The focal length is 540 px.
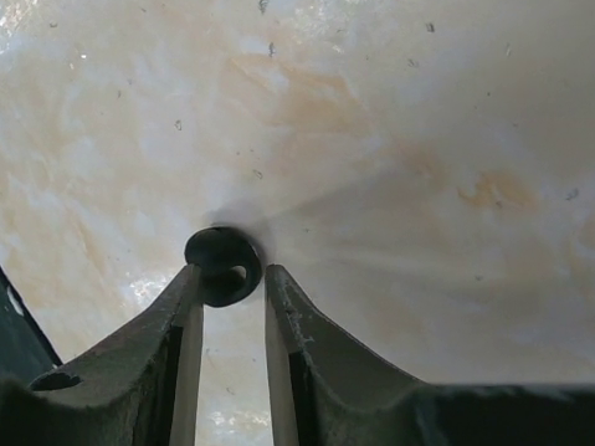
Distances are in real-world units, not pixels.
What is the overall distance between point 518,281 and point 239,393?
111mm

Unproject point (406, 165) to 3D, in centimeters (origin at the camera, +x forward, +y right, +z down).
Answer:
(13.5, 2.7, -1.4)

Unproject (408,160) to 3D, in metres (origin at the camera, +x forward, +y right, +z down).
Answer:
(0.134, 0.027, -0.015)

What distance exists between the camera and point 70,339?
0.773 feet

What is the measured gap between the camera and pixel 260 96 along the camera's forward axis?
143 mm

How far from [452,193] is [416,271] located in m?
0.03

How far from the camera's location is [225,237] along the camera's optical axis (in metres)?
0.16

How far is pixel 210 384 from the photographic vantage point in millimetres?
207

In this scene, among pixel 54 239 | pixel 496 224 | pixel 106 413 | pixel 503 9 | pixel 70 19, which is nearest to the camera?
pixel 106 413

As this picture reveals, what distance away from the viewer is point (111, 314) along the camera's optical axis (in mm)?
214

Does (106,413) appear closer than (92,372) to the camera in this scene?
Yes

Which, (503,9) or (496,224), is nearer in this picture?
(503,9)

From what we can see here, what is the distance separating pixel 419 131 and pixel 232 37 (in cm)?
5.3

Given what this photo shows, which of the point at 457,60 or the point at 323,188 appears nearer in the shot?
the point at 457,60

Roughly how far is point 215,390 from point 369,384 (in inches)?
5.80

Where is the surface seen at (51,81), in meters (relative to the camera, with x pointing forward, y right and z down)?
(0.171, -0.082, -0.047)

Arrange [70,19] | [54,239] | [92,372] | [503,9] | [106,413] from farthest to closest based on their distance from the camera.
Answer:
[54,239] → [70,19] → [503,9] → [92,372] → [106,413]

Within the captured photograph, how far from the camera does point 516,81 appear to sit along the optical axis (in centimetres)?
11.7

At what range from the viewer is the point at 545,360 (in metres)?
0.14

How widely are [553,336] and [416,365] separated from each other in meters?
0.04

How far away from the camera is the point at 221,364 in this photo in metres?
0.20

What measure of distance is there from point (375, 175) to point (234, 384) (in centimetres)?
10.4

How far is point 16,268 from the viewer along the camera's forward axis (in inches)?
9.02
